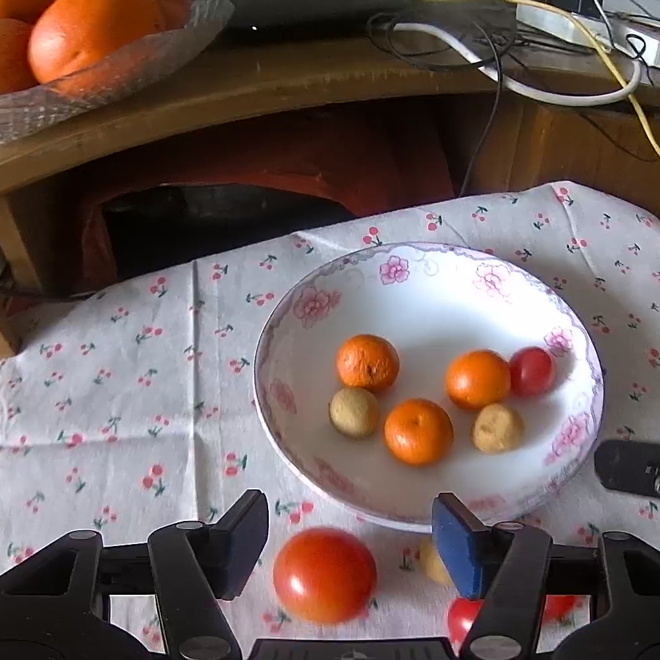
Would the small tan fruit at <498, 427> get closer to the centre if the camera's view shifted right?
Yes
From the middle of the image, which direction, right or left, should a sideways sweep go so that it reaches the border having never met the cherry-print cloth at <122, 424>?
Right
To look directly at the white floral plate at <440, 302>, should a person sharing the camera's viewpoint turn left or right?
Right
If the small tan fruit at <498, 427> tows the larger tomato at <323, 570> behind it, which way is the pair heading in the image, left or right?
Right
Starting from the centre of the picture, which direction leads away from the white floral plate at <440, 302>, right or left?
Left
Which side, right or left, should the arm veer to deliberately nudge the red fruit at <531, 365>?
Right
